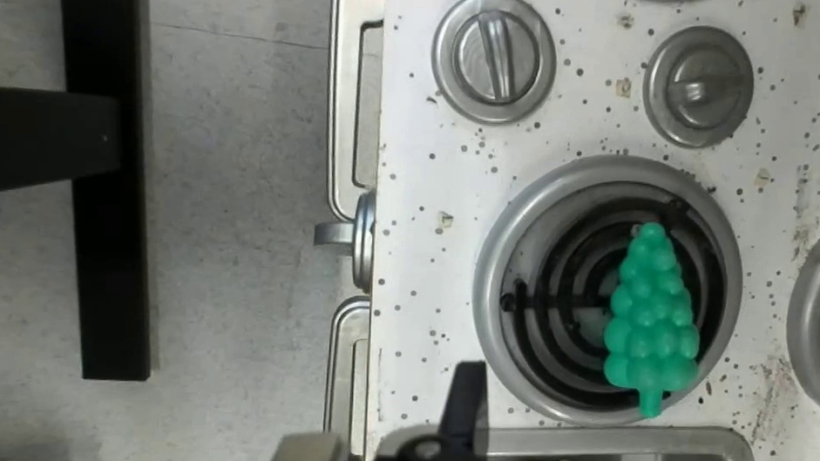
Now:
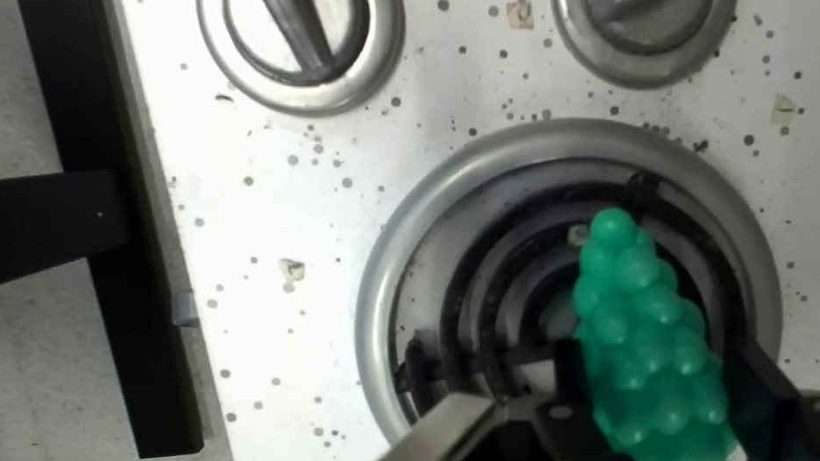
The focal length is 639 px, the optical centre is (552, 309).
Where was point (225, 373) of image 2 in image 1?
[381, 281]
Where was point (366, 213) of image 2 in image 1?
[501, 192]
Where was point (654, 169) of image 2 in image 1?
[684, 198]
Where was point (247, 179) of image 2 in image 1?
[432, 155]
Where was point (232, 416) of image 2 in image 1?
[377, 312]
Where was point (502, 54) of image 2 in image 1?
[607, 109]
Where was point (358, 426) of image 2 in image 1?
[459, 333]
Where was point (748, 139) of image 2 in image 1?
[739, 191]
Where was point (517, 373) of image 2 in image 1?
[575, 313]
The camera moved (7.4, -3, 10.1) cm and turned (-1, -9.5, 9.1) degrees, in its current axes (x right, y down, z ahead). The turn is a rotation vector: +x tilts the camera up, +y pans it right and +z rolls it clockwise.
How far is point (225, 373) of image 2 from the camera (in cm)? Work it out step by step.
Match in image 1: (381, 281)
Lens distortion: small
Corrected for the turn = (381, 281) rotated by (1, 9.5, -9.1) degrees = (487, 289)
Disparity in x = 487 - 225 = 262 px
Pixels from centre = 487 - 552 = -65 px
Depth = (focal length * move right - pixels from centre * move ahead) / disparity = (639 * 7.4 - (-65) * 10.1) / 262 = (4728.6 - (-656.5)) / 262 = 5385.1 / 262 = 20.6 cm
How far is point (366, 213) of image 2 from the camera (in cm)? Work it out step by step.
Match in image 1: (501, 192)
Lens distortion: small
Corrected for the turn = (501, 192) rotated by (1, 9.5, -9.1) degrees = (588, 182)
Disparity in x = 588 - 366 = 222 px
Pixels from centre = 588 - 552 = 36 px
Depth = (focal length * move right - pixels from centre * move ahead) / disparity = (639 * 7.4 - 36 * 10.1) / 222 = (4728.6 - 363.6) / 222 = 4365 / 222 = 19.7 cm
